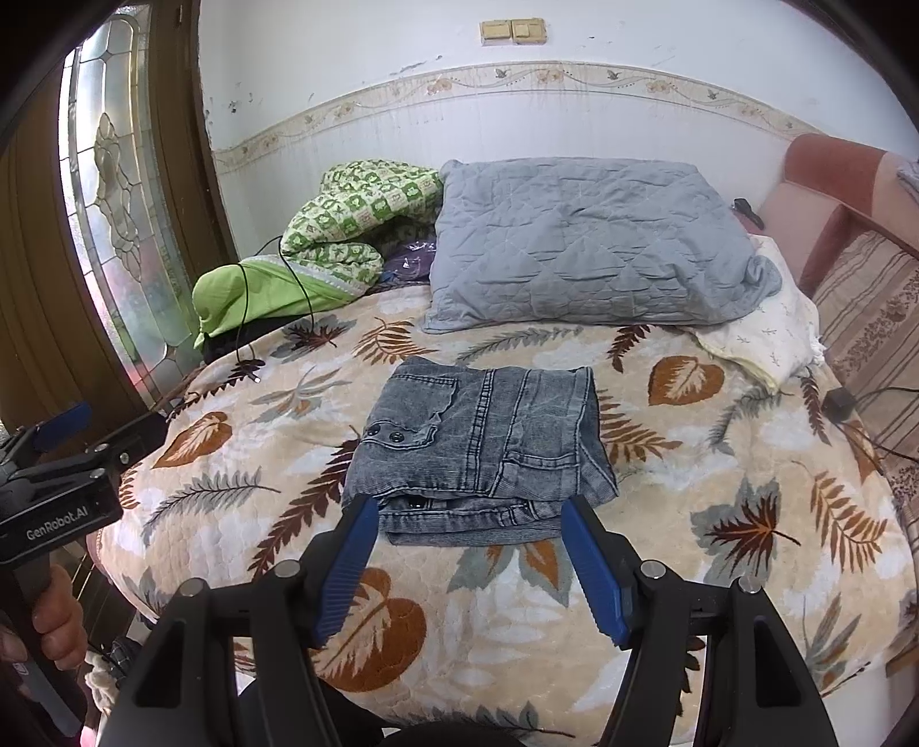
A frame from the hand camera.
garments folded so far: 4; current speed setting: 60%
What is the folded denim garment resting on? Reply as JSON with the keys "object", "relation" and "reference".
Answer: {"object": "folded denim garment", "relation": "on", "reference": "leaf-patterned bedspread"}
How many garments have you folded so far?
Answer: 4 garments
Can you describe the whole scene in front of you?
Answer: A bed with a leaf-patterned cover stands against a white wall with a decorative border, and a folded denim garment lies in the middle of it. A large quilted grey-blue pillow and some green patterned bedding are at the back, with a decorative glass panel in a dark frame on the left and a pinkish upholstered seat on the right. Your gripper's jaws are in the foreground, and a hand holds another gripper at the left edge.
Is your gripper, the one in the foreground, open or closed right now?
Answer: It is open.
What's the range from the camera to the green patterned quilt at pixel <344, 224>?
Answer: 0.637 m.
